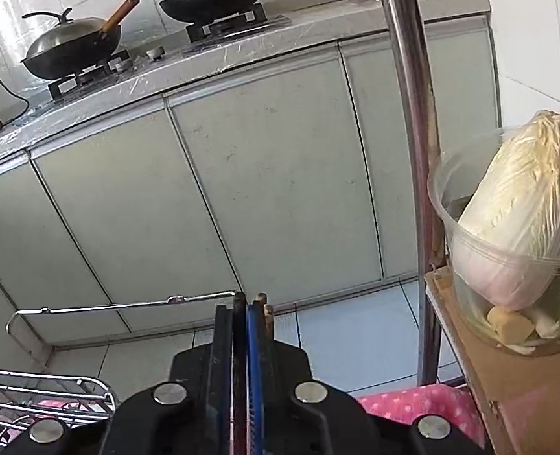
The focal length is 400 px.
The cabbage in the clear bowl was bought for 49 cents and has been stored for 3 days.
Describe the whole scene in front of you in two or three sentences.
A grey counter with woks on gas burners runs along the top of the view, above a row of pale cabinet doors. On the right, a clear bowl holding a pale cabbage sits on a brown board beside a metal post. A wire rack is at the lower left, and pink dotted fabric shows behind your black gripper.
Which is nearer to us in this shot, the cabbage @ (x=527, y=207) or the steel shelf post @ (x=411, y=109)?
cabbage
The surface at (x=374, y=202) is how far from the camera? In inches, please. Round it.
39
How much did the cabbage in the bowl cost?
The cabbage cost 49 cents.
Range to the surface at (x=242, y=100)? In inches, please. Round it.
33
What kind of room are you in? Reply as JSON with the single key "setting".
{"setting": "kitchen"}
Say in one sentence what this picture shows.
It shows a kitchen with pale cabinets under a stove counter, a clear bowl of vegetables on the right, and your black gripper at the bottom.
